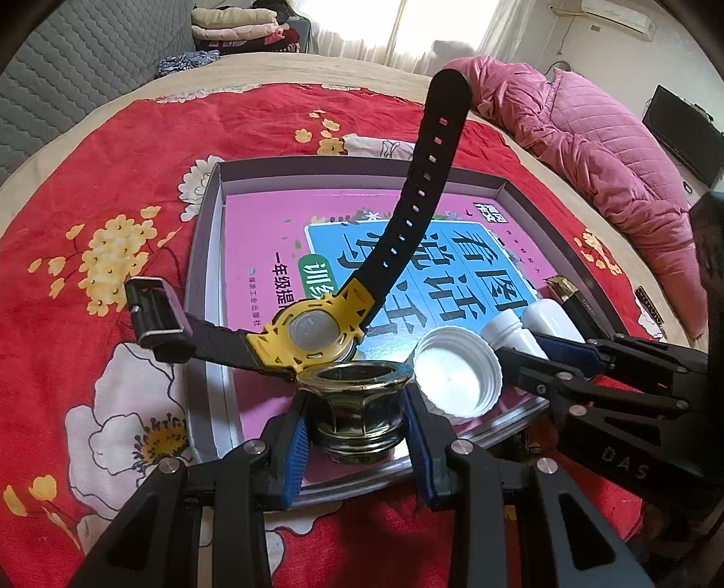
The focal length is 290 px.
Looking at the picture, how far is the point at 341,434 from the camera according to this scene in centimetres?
9.1

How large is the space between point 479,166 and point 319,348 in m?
0.391

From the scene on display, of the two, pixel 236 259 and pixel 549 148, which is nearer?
pixel 236 259

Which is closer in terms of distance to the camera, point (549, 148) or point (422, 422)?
point (422, 422)

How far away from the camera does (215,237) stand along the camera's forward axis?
0.555 ft

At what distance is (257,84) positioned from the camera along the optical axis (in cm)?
47.0

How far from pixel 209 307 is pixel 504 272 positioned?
0.706 ft

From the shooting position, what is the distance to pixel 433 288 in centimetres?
18.6

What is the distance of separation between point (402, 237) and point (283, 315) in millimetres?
64

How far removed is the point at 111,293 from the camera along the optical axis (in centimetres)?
13.6

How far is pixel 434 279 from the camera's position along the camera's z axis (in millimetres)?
192

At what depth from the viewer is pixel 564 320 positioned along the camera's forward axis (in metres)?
0.170

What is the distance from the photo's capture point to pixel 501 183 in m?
0.295

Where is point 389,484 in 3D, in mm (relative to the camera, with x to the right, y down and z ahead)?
(10, 65, 84)

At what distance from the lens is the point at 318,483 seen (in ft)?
0.317

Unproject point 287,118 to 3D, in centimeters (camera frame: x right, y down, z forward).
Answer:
(-9.5, -23.3, 32.2)

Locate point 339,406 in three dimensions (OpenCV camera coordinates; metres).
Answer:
(-0.007, 0.038, 0.092)

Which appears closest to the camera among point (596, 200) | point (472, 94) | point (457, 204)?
point (472, 94)

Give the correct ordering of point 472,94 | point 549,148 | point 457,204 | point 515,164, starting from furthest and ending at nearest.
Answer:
point 549,148, point 515,164, point 457,204, point 472,94

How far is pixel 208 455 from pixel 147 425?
0.040 metres

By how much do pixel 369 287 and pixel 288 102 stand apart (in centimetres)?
41.6

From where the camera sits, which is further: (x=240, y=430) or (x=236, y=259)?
(x=236, y=259)

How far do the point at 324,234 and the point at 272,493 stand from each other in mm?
168
